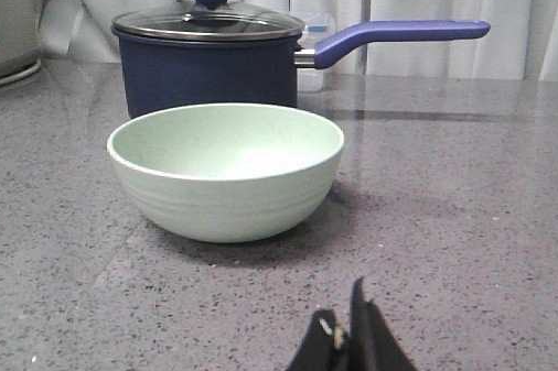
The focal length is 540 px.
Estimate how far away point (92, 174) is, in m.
0.40
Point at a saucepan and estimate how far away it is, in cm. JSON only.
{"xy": [207, 61], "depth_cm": 43.4}
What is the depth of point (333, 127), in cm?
34.1
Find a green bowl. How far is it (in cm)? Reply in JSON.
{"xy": [226, 168], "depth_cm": 38.1}
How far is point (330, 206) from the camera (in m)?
0.37
